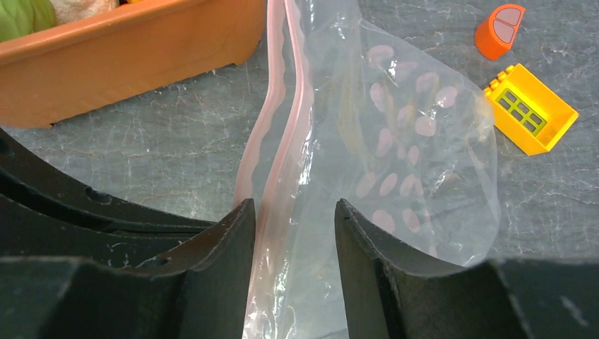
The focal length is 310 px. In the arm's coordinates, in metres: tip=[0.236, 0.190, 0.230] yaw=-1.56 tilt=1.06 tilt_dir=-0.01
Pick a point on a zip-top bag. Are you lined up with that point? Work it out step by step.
Zip-top bag: pixel (424, 141)
Going straight down, the gripper lands at: (290, 216)
Gap right in the picture: about 0.166 m
Gap up in the picture: about 0.091 m
Picture right, in the arm's axes = (cos(yaw), sin(yaw)) = (cos(-1.56), sin(-1.56)) = (0.011, -1.000)
Picture up, in the arm's axes = (-sin(yaw), cos(yaw)) = (1.000, 0.011)
Move = gap right * picture right + gap up * picture up = 0.166 * (0.011, -1.000) + 0.091 * (1.000, 0.011) = (0.093, -0.165) m
New position = tip + move = (0.236, 0.190) + (0.093, -0.165) = (0.329, 0.025) m
Length of the move = sqrt(0.093^2 + (-0.165)^2) = 0.189 m
Lined up (within 0.02 m)? 0.189 >= 0.02, so no
